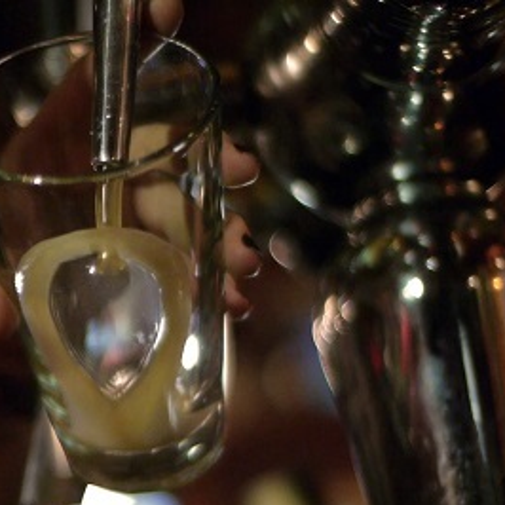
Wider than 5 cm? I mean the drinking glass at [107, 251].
yes
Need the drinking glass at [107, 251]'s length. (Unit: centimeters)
It comes to about 15.0 cm.
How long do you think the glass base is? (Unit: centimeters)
It comes to about 5.1 cm.
